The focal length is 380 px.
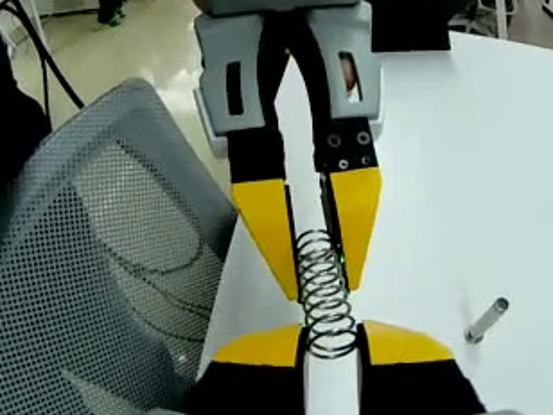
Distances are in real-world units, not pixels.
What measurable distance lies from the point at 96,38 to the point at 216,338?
303.6cm

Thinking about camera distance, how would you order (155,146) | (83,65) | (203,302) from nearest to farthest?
(155,146)
(203,302)
(83,65)

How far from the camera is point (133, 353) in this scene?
0.281 metres

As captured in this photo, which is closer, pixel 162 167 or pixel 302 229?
pixel 162 167

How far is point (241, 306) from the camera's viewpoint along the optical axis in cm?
30.9

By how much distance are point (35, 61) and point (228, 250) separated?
9.615 feet

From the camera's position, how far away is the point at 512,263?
12.29 inches

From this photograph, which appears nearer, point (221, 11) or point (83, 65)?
point (221, 11)

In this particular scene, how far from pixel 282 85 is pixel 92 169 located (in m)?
0.345

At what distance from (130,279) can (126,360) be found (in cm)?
6.7

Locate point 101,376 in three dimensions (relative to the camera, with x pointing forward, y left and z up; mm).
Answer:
(251, 138, -134)

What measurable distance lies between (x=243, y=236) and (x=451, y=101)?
0.365 meters

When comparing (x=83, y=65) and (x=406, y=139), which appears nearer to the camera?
(x=406, y=139)

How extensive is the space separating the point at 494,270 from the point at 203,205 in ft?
0.916

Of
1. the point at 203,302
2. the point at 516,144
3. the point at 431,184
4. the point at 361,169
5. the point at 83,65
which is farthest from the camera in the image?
the point at 83,65

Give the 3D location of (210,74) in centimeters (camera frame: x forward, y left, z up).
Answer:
(15.5, 3.0, 5.6)

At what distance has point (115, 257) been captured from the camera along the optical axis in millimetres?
281

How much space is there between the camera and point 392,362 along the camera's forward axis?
8.8 centimetres

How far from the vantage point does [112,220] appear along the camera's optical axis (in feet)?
0.916

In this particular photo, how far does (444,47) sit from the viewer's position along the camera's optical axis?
607 mm

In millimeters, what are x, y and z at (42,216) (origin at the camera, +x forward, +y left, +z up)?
(229, 164, -13)

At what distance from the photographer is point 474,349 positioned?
26.4 cm

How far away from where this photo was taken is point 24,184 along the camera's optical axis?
8.60 inches
